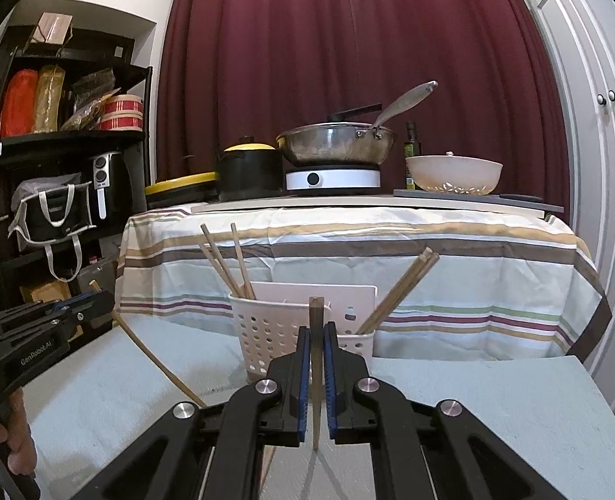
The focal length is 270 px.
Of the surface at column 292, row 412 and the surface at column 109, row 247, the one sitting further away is the surface at column 109, row 247.
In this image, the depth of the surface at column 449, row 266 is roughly 42.7 centimeters.
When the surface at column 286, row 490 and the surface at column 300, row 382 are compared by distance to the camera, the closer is the surface at column 300, row 382.
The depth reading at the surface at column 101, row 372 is 35.4 centimeters.
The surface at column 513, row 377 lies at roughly 28.9 centimeters from the camera.
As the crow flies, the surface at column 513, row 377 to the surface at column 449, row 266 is 23.0 centimeters.
